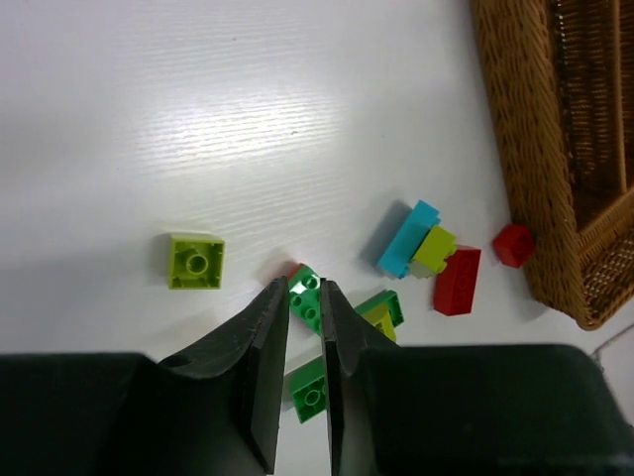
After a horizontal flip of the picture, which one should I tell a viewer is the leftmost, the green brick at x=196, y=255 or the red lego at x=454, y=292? the red lego
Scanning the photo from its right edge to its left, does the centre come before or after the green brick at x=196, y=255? before
